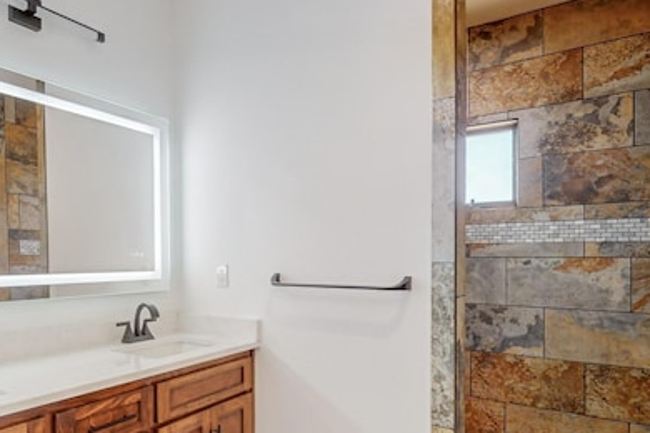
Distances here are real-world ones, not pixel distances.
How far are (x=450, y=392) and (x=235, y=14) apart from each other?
2.01 m

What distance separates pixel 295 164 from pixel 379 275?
0.64 m

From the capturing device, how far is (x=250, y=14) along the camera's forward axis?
241 cm

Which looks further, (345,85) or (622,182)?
(622,182)

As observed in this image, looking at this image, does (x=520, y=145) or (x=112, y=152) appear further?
(x=520, y=145)

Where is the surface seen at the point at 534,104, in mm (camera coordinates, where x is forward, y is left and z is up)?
(3233, -1231, 668)

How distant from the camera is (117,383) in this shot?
153 cm

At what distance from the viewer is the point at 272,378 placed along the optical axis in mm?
2208

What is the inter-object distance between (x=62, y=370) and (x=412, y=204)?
4.86 feet

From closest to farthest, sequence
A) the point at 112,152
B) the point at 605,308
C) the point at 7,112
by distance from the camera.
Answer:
the point at 7,112, the point at 112,152, the point at 605,308

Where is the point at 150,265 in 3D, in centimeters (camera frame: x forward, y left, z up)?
(236, 92, -26)

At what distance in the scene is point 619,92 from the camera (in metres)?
3.04

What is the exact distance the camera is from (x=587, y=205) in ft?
10.1

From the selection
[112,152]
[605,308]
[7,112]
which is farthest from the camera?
[605,308]

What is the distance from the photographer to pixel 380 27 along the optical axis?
2.07 m

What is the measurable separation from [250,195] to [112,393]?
1138 mm

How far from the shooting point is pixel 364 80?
210 centimetres

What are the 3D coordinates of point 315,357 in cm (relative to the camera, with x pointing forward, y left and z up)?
(211, 5, -63)

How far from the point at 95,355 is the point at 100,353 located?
0.04m

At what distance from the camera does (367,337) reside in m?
2.01

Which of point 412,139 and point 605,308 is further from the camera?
point 605,308

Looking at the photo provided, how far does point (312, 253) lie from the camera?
7.08 ft

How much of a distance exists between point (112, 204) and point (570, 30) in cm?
280
